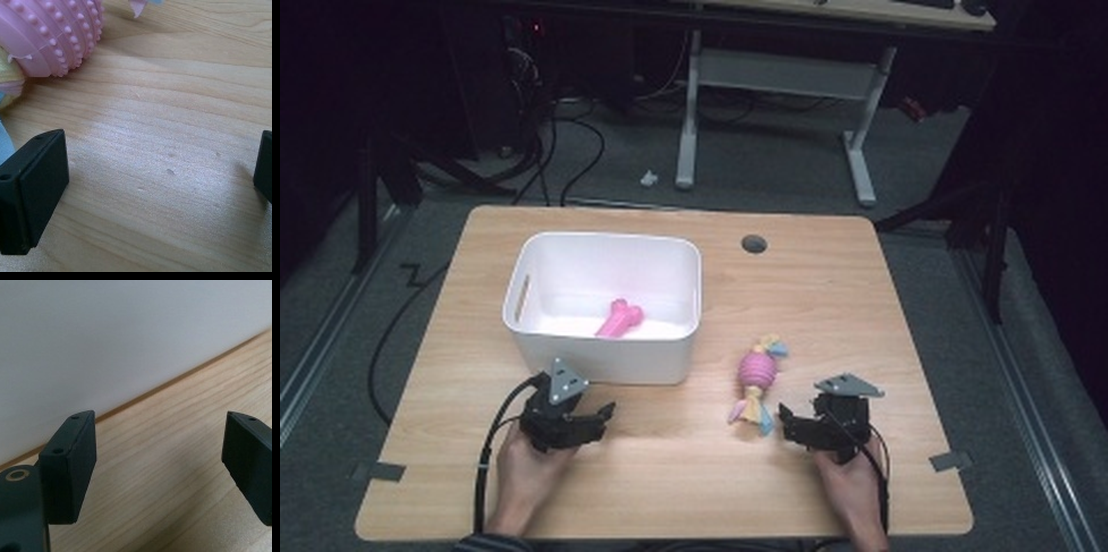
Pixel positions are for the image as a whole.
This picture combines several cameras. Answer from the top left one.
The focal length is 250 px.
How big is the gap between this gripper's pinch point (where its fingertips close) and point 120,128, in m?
0.021

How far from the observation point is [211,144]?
108 mm

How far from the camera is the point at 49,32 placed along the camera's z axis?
0.298 feet

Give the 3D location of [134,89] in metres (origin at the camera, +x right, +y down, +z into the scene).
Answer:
(-0.001, -0.023, 0.123)

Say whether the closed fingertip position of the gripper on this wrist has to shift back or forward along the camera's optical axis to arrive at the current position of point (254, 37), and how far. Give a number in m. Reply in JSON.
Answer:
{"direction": "forward", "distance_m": 0.026}

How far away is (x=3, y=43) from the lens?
9.1 cm

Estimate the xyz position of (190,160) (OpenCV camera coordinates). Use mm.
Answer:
(24, 10, 105)

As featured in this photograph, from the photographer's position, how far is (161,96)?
4.75 inches

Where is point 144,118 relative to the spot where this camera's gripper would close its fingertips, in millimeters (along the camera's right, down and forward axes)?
(-7, -15, 3)

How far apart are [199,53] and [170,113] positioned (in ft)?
0.139

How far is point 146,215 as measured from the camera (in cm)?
9.6

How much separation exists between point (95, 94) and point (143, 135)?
0.106 feet

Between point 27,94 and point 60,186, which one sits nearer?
point 60,186

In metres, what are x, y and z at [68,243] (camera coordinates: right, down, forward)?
(-0.025, 0.040, 0.092)

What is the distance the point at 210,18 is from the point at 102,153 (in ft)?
0.345

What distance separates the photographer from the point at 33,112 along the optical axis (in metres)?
0.118

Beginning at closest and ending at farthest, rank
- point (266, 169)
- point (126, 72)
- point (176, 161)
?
point (266, 169) → point (176, 161) → point (126, 72)

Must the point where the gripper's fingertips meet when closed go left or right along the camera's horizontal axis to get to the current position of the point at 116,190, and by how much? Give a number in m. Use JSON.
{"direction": "left", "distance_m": 0.019}

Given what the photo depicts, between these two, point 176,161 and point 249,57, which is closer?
point 176,161

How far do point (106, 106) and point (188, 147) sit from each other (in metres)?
0.044

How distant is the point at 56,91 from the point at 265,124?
0.102 metres

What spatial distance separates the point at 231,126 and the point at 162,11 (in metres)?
0.086

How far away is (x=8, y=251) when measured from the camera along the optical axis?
0.063 metres

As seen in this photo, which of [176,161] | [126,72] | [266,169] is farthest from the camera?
[126,72]

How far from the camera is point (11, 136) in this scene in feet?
0.369

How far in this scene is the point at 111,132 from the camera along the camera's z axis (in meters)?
0.112

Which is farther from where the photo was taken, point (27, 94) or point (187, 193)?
point (27, 94)
